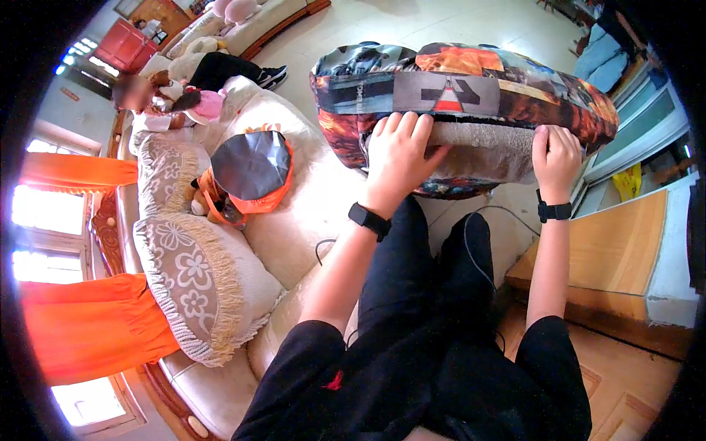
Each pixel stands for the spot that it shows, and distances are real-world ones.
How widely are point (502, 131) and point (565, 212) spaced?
16.3cm

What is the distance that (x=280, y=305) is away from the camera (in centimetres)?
75.5

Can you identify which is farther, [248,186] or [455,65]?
[248,186]

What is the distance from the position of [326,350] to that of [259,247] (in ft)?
2.417

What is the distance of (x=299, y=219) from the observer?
2.723 feet

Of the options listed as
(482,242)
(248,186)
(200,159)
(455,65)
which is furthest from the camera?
(200,159)

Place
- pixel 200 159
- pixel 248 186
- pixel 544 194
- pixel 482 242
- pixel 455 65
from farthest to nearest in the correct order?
pixel 200 159 > pixel 248 186 > pixel 482 242 > pixel 544 194 > pixel 455 65

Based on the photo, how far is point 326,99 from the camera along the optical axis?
0.275 meters

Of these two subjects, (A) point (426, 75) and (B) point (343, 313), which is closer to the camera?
(A) point (426, 75)

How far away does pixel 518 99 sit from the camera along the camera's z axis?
0.213 m

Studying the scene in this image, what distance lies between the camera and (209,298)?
0.563m

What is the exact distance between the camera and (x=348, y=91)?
0.261 metres

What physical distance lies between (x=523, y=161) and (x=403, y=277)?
0.358 metres

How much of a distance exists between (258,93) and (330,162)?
0.740 meters

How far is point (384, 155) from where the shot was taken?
0.277m

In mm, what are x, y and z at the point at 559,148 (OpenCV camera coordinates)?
(265, -119, 196)

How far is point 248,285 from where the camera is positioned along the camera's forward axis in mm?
686

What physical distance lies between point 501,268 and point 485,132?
3.206ft

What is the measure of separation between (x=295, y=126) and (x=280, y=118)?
0.110 m

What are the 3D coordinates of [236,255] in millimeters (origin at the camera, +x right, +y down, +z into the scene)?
(-447, 66, 728)

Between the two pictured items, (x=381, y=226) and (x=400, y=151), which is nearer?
(x=400, y=151)

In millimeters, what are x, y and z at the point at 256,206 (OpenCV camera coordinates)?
(-401, -117, 802)

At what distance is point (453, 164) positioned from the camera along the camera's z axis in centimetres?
33.4
